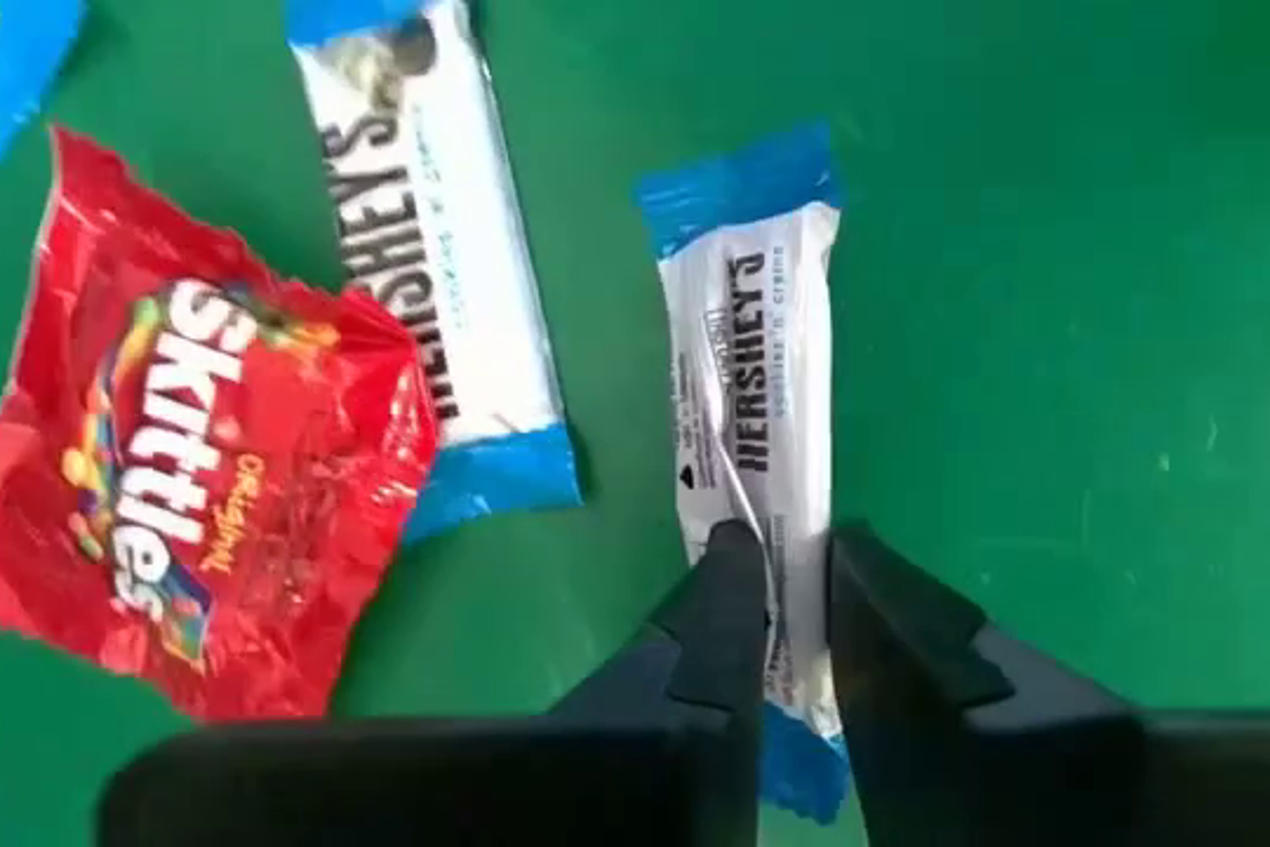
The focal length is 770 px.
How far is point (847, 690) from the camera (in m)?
0.09
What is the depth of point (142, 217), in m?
0.12
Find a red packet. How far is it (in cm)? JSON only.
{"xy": [196, 462], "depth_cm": 11.3}
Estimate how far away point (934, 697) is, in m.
0.06
